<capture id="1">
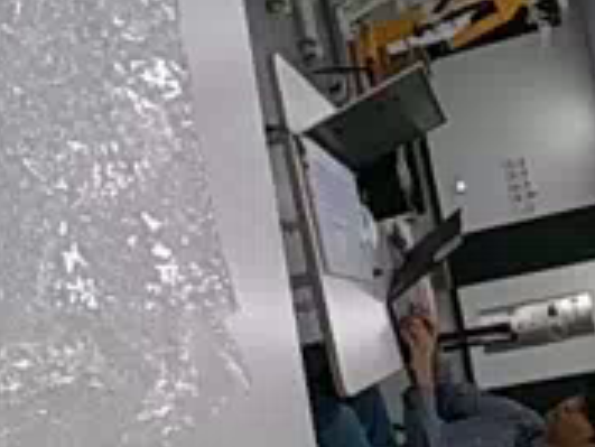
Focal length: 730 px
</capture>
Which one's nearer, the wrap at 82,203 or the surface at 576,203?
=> wrap at 82,203
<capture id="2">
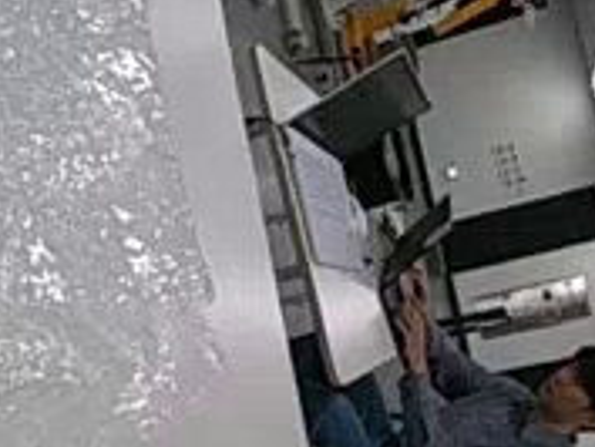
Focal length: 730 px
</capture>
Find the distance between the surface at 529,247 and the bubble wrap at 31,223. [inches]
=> 302.7
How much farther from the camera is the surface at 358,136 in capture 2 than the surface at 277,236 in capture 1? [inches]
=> 31.8
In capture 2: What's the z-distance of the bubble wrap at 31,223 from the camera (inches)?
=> 11.4
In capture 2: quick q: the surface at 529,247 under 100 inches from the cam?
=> Nope
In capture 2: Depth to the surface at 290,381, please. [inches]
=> 24.6
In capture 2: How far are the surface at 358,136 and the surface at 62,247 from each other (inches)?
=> 47.3
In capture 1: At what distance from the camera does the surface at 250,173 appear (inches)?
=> 24.7
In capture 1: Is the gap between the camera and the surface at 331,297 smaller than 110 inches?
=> Yep
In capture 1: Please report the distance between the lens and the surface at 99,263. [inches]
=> 12.1
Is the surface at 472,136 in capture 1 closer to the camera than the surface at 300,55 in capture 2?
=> Nope
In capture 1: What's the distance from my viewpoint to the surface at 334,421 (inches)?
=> 66.8
